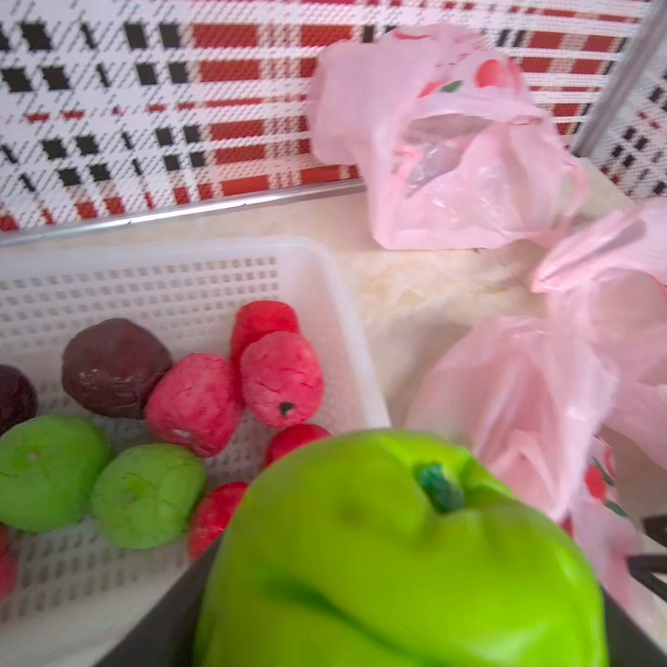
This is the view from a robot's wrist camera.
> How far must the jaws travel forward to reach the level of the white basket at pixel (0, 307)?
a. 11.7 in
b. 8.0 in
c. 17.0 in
b.
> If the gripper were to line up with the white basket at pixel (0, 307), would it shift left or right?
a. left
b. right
a.
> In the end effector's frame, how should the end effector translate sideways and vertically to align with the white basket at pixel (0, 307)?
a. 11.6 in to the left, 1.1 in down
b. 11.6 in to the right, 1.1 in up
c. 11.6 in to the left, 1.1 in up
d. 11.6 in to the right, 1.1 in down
a.
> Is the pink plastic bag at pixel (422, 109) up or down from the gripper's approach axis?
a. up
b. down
a.
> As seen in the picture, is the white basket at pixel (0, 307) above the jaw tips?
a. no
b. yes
b.
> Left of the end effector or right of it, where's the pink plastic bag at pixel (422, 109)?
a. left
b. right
b.
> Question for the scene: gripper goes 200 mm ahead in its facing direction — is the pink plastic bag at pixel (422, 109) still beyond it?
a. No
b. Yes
b.
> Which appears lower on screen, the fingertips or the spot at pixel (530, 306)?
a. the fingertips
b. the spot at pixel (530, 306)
a.
